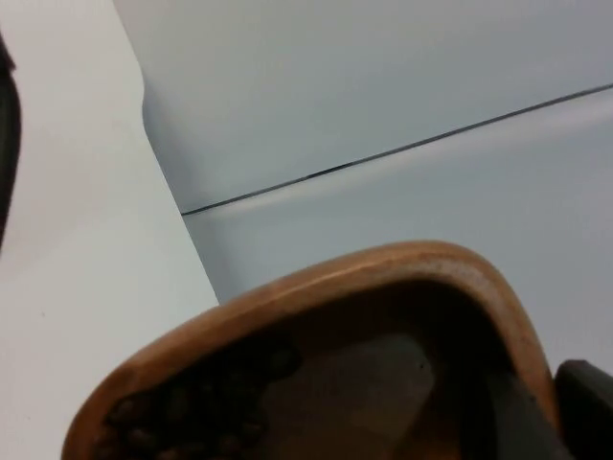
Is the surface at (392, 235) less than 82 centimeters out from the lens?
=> yes
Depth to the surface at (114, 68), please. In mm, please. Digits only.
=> 516
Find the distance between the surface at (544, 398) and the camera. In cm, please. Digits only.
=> 11
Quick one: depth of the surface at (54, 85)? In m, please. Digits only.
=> 0.45
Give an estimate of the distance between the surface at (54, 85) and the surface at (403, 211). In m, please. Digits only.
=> 0.30
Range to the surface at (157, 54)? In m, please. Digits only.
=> 0.53
